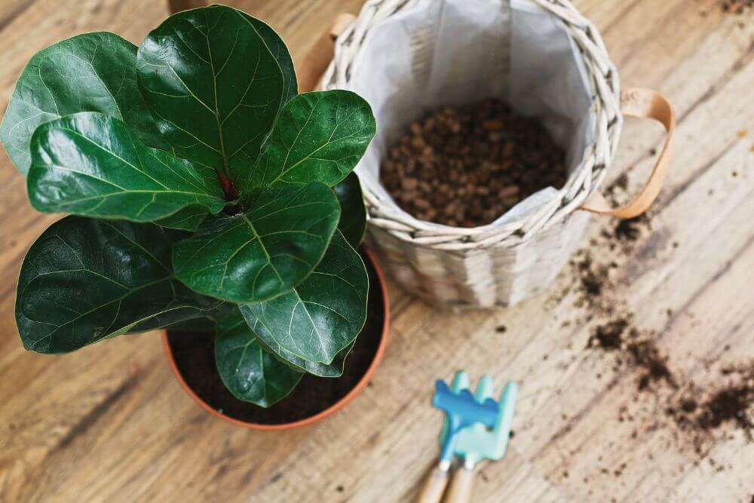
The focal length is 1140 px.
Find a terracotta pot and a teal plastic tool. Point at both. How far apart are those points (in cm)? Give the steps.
Terracotta pot: pixel (329, 409), depth ≈ 97.2 cm
Teal plastic tool: pixel (478, 433), depth ≈ 102.1 cm
Gap across the image ≈ 13.5 cm
Depth gap = 102.1 − 97.2 = 4.9 cm
Distance = √(gap across the image² + depth gap²) = √(13.5² + 4.9²) = 14.4 cm
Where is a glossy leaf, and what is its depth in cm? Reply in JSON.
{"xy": [100, 284], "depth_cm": 76.6}
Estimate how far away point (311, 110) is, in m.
0.737
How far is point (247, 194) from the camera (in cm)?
75.4
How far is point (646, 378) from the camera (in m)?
1.055
